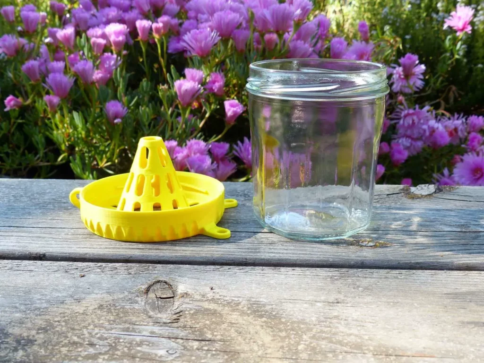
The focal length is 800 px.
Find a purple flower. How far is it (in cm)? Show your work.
Pixel: (408, 75)
Endpoints: (401, 91), (415, 55)
Apparent size = sqrt((415 - 401)**2 + (91 - 55)**2) = 39 px
True size ~ 3.8 cm
Depth = focal length * true size / apparent size = 800 * 3.8 / 39 = 77.9 cm
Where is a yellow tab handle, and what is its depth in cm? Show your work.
Pixel: (215, 232)
Endpoints: (202, 229), (229, 235)
Apparent size = sqrt((229 - 202)**2 + (235 - 229)**2) = 28 px
True size ~ 1.6 cm
Depth = focal length * true size / apparent size = 800 * 1.6 / 28 = 45.7 cm
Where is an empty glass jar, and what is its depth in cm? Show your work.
Pixel: (315, 144)
Endpoints: (310, 239), (319, 59)
Apparent size = sqrt((319 - 310)**2 + (239 - 59)**2) = 180 px
True size ~ 10.8 cm
Depth = focal length * true size / apparent size = 800 * 10.8 / 180 = 48.0 cm
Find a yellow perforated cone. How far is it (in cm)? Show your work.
Pixel: (152, 180)
Endpoints: (151, 210), (153, 136)
Apparent size = sqrt((153 - 151)**2 + (210 - 136)**2) = 74 px
True size ~ 4.3 cm
Depth = focal length * true size / apparent size = 800 * 4.3 / 74 = 46.5 cm
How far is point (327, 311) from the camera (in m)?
0.376
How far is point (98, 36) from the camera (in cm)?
69.0
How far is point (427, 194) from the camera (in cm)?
52.4
